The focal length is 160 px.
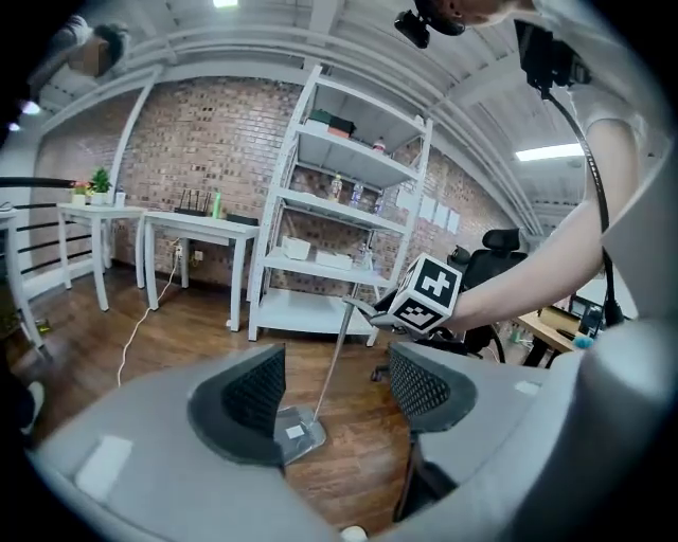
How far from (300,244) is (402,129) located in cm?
124.0

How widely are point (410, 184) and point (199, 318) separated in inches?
98.12

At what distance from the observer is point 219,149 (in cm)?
108.9

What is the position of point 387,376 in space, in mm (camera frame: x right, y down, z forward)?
(334, 764, 984)

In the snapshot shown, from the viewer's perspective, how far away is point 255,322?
3.173 ft

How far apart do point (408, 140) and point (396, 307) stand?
63.05 inches

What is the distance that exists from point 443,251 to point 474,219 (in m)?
0.941

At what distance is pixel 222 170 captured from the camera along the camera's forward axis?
1.159m

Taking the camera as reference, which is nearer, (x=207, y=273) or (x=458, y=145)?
(x=207, y=273)

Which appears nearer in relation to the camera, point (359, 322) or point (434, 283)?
point (434, 283)

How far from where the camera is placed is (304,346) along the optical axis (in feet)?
3.626

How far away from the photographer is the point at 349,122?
0.828 metres

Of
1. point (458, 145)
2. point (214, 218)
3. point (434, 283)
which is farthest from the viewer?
point (458, 145)

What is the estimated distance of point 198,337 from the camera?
2.707 ft

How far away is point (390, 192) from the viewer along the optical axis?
165.1cm

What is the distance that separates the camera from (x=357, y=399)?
760mm

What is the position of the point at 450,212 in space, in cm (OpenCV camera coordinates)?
(160.0, -81.9, 197.4)

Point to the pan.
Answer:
(297, 434)
